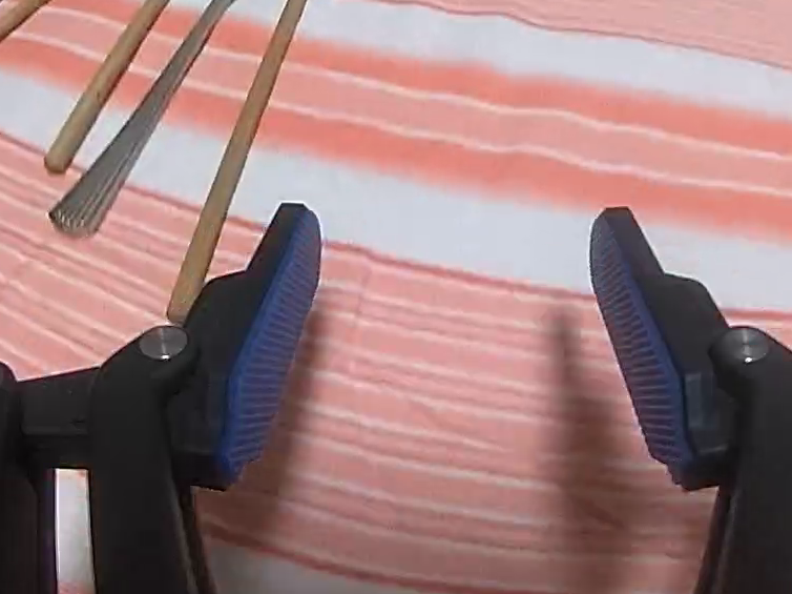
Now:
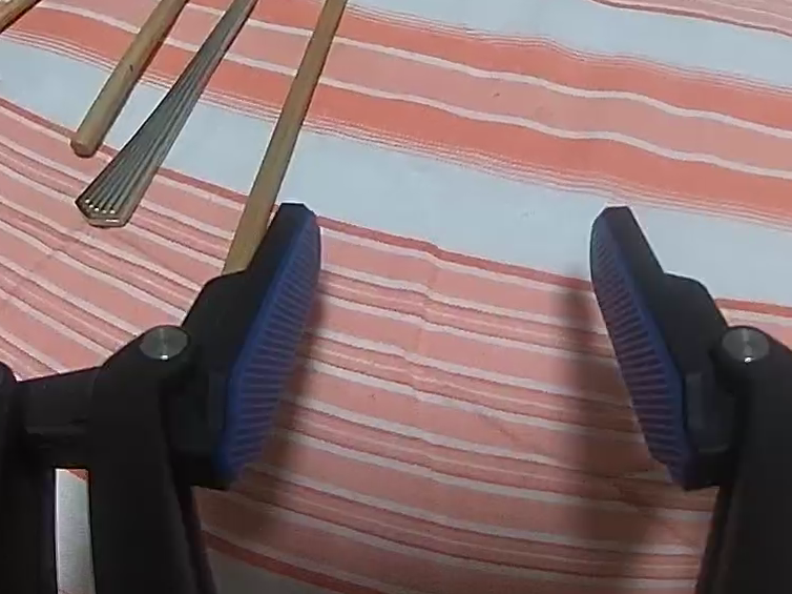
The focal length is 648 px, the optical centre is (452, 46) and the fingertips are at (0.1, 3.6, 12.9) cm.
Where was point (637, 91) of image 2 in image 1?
[565, 108]
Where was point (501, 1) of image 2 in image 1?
[439, 26]
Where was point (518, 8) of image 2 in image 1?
[455, 33]
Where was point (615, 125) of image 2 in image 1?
[542, 140]
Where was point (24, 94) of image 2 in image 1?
[0, 117]
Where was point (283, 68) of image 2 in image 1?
[234, 92]
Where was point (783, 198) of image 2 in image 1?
[708, 204]
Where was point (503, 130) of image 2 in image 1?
[436, 146]
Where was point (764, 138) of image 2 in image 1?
[691, 149]
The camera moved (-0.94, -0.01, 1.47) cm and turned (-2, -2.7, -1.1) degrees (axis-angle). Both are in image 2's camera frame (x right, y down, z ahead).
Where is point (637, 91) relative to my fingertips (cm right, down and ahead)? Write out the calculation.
Match in image 1: (565, 108)
Lens distortion: too large to triangulate
Depth ≈ 18.0 cm
Right of the camera ≈ 5.3 cm
Down from the camera ≈ 1.3 cm
Offset = (right, down, depth) - fingertips = (5.3, 1.3, 18.0) - (0.1, 3.6, 12.9) = (5.2, -2.3, 5.1) cm
Between the fingers? no
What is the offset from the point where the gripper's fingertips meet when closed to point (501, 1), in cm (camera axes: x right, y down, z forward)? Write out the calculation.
Match in image 1: (439, 26)
Lens distortion: small
Corrected for the turn = (439, 26) rotated by (2, 2.7, 1.1) degrees = (470, 3)
Parallax in x = 470 - 501 = -31 px
Pixels from centre = 470 - 452 = 18 px
Depth = (focal length · move right - pixels from centre · move ahead) / parallax = (648 · (-0.94) - 18 · 1.47) / (-31) = (-609.12 - 26.46) / (-31) = -635.58 / (-31) = 20.5 cm
Right of the camera = (x - centre x) · depth / focal length = (501 - 452) · 20.5 / 648 = 1.6 cm
Down from the camera = (y - centre y) · depth / focal length = (1 - 46) · 20.5 / 648 = -1.4 cm
Offset = (right, down, depth) - fingertips = (1.6, -1.4, 20.5) - (0.1, 3.6, 12.9) = (1.5, -5.0, 7.6) cm
Between the fingers? no
